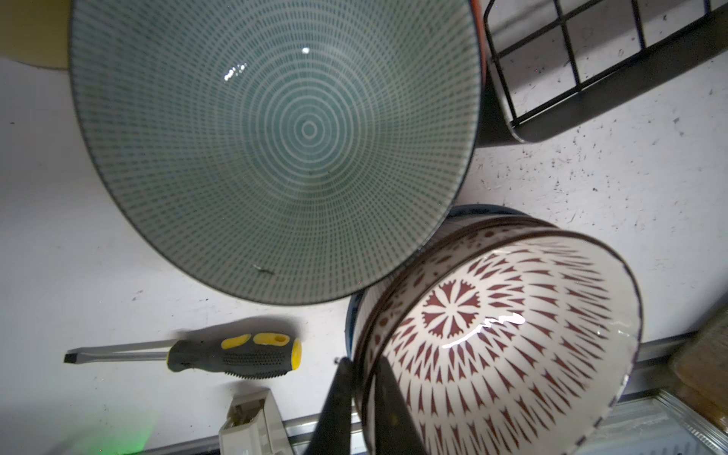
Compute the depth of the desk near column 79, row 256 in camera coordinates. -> Roughly 16.0 centimetres from the viewpoint.
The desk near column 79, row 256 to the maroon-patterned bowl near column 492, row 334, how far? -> Looks like 25.6 centimetres.
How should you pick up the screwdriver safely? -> Grip it around the thick handle and keep the metal tip pointed away from people and the bowls.
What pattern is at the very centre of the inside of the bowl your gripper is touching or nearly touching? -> There is a dark reddish-brown flower-like burst of petals at its centre.
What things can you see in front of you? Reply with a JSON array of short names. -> ["pale green bowl", "white bowl with dark reddish pattern", "screwdriver", "black wire rack", "white surface", "gripper fingers"]
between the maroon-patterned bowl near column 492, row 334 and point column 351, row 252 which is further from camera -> The maroon-patterned bowl near column 492, row 334 is more distant.
